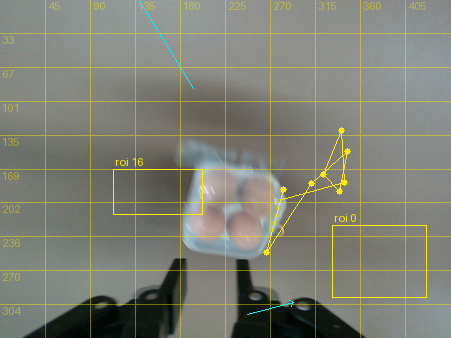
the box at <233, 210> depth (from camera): 32 cm
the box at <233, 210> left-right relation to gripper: right
